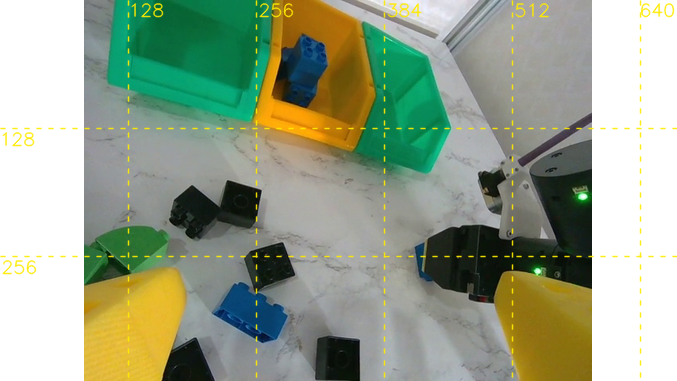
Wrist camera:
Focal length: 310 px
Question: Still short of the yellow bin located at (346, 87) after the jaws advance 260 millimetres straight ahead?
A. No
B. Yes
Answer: B

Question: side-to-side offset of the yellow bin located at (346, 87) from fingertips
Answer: 5 millimetres right

